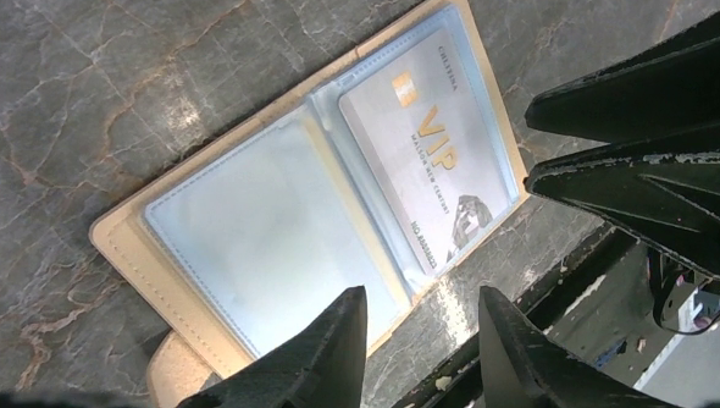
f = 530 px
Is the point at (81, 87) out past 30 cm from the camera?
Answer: No
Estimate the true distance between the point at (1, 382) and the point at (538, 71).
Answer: 23.4 cm
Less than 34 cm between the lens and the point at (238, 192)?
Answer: Yes
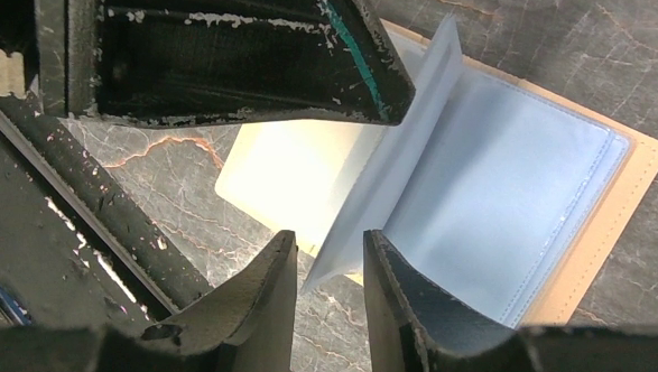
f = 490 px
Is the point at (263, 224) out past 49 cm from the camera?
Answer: No
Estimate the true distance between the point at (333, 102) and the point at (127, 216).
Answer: 18.6 cm
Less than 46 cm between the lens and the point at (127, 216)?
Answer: Yes
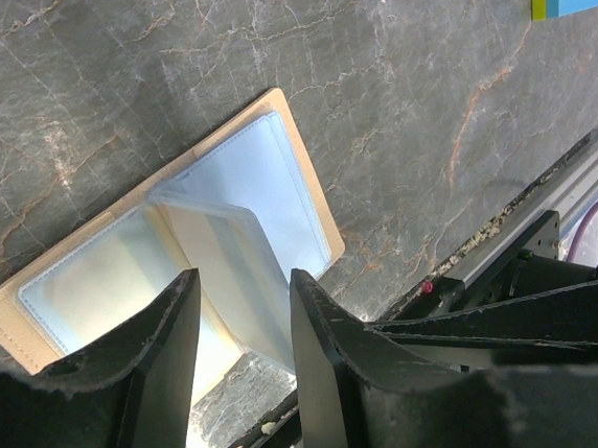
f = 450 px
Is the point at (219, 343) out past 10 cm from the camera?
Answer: Yes
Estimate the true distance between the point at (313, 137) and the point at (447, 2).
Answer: 14.9 cm
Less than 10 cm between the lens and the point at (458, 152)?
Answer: No
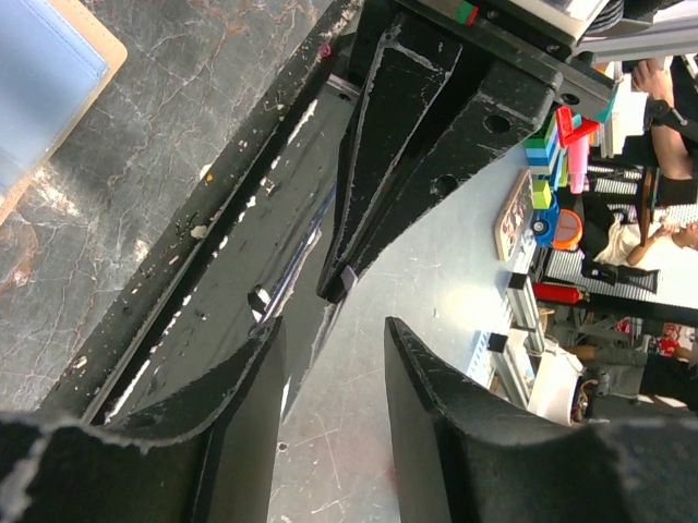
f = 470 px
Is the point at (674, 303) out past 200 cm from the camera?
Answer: Yes
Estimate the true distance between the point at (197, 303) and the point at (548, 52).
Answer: 22.1 cm
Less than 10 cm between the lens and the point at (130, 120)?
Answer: No
